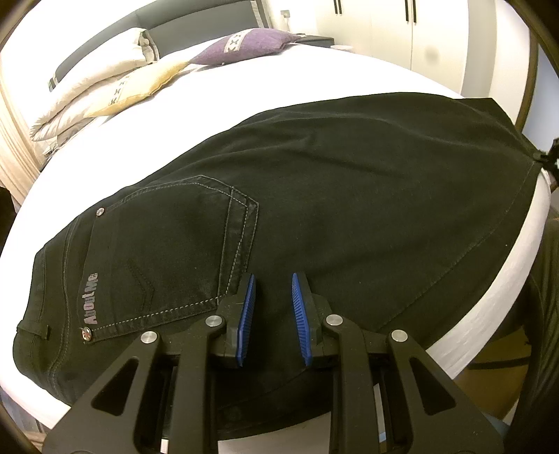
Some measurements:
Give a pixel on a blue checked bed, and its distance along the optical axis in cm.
The camera can't see the blue checked bed from here.

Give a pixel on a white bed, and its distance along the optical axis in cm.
(280, 80), 47.4 centimetres

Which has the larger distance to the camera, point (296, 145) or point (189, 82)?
Looks like point (189, 82).

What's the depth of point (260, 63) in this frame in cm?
About 67.7 centimetres.

